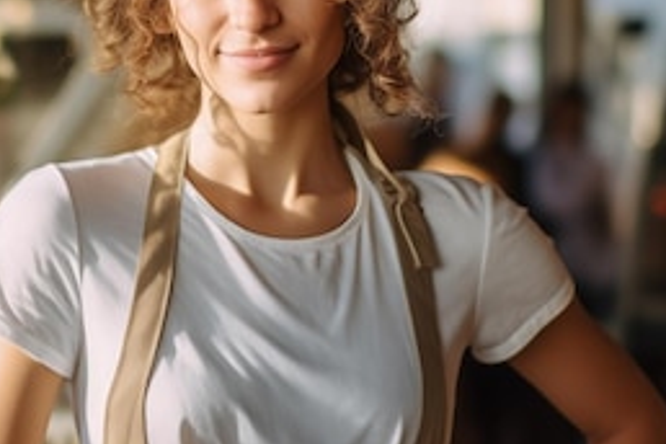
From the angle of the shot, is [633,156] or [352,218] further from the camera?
[633,156]

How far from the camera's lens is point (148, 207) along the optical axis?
1621 millimetres

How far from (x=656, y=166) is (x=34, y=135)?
1.76m

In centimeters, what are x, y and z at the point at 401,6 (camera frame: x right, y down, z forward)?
(7, -23, 176)

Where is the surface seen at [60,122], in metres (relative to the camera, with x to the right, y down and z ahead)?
(-0.52, -0.19, 3.07)

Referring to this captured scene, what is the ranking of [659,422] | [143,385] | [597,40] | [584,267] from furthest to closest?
[597,40] > [584,267] > [659,422] > [143,385]

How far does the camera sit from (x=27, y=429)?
154cm

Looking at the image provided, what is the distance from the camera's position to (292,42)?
1.61 meters

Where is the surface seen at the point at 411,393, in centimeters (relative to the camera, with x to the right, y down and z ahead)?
(8, 17, 163)

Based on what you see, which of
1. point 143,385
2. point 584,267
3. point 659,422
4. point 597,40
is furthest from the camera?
point 597,40

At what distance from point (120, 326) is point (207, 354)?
0.29 feet

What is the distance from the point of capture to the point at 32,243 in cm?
154

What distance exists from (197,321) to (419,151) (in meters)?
4.85

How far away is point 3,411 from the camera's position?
1526 millimetres

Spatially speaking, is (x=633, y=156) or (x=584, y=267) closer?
(x=584, y=267)

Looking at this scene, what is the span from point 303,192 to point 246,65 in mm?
181

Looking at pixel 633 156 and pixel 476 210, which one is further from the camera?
pixel 633 156

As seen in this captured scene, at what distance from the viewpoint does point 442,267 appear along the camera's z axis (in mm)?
1699

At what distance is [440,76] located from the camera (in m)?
7.45

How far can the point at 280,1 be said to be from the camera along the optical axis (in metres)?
1.59

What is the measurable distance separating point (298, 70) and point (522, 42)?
7.14 metres

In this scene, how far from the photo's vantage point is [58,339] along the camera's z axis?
1.55 meters

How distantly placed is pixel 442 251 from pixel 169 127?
14.8 inches
